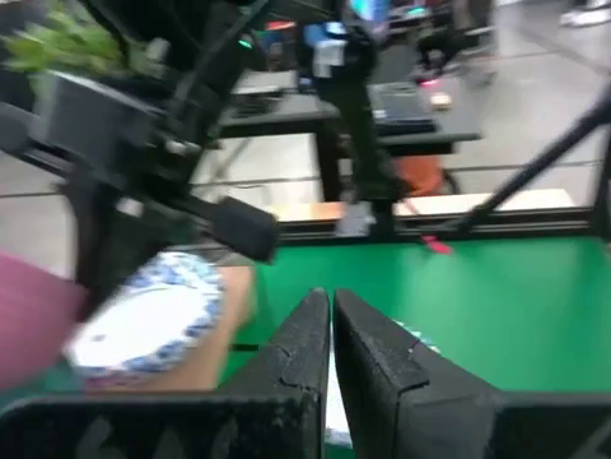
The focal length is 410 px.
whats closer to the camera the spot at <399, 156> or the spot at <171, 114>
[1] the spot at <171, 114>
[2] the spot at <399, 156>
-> [1]
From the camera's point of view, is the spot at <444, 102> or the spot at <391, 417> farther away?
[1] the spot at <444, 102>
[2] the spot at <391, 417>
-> [1]
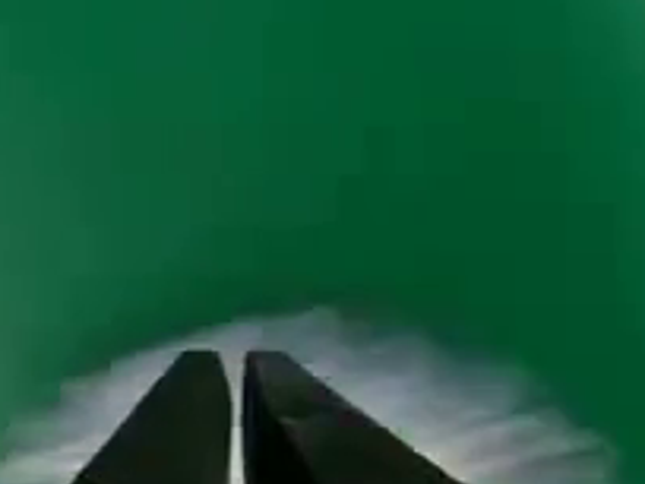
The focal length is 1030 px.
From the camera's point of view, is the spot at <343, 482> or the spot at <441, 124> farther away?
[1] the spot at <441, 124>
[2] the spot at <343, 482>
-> [1]
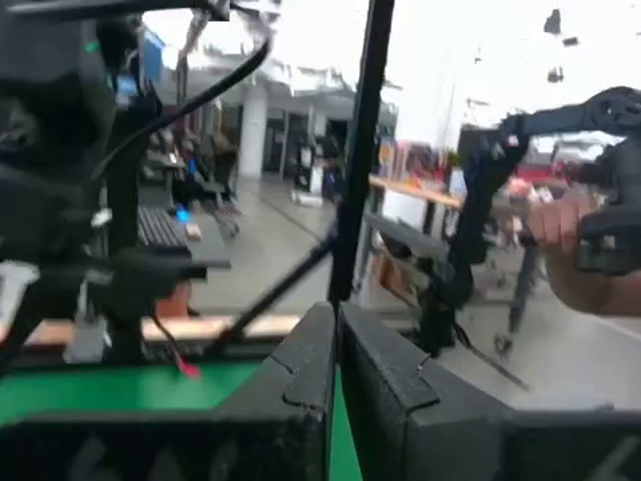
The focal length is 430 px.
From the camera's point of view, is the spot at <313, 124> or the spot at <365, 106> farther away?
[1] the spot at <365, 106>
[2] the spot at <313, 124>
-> [2]
